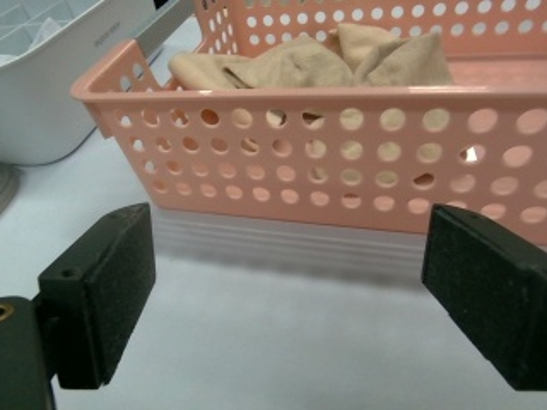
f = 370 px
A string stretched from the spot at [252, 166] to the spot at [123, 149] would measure 6.9 centimetres.
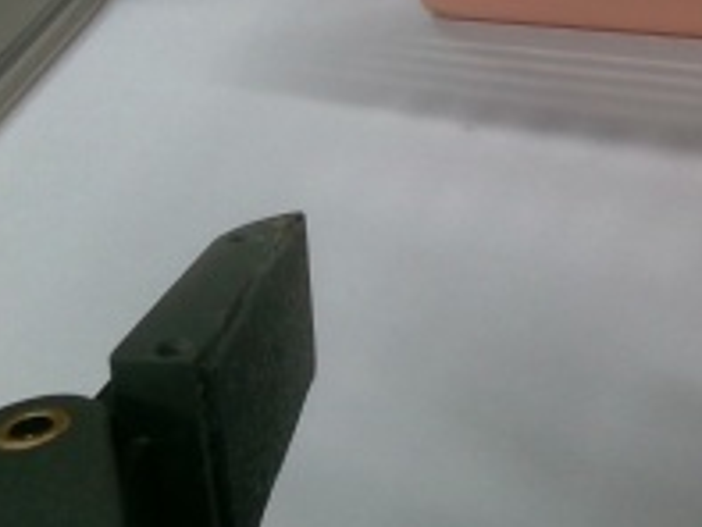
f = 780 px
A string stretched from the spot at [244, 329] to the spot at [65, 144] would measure 15.8 centimetres.
